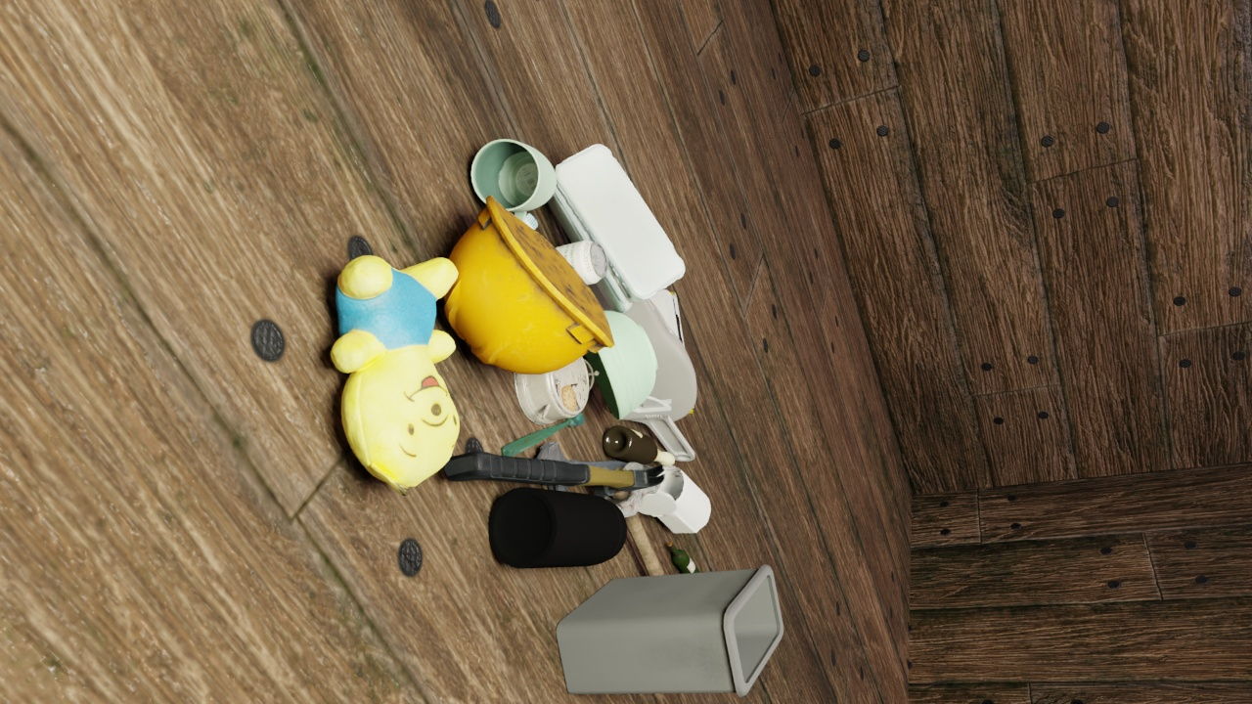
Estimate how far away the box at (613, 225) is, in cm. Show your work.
Edge pixels: (566, 158), (657, 293)
True span parallel to the image plane ≈ 21.6 cm
Span in the image = √((657 - 566)² + (293 - 158)²) = 163 px
Focal length ≈ 900 px
Depth = focal length · true span / span in the image = 900 · 21.6 / 163 = 119.3 cm
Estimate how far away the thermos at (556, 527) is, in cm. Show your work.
Edge pixels: (487, 527), (626, 527)
True span parallel to the image plane ≈ 16.1 cm
Span in the image = 626 - 487 = 139 px
Depth = focal length · true span / span in the image = 900 · 16.1 / 139 = 104.2 cm
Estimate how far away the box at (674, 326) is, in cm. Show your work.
Edge pixels: (650, 298), (696, 397)
True span parallel to the image plane ≈ 17.9 cm
Span in the image = √((696 - 650)² + (397 - 298)²) = 109 px
Depth = focal length · true span / span in the image = 900 · 17.9 / 109 = 147.8 cm
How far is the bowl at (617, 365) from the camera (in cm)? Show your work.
Edge pixels: (604, 311), (646, 400)
True span parallel to the image plane ≈ 13.0 cm
Span in the image = √((646 - 604)² + (400 - 311)²) = 98 px
Depth = focal length · true span / span in the image = 900 · 13.0 / 98 = 119.4 cm
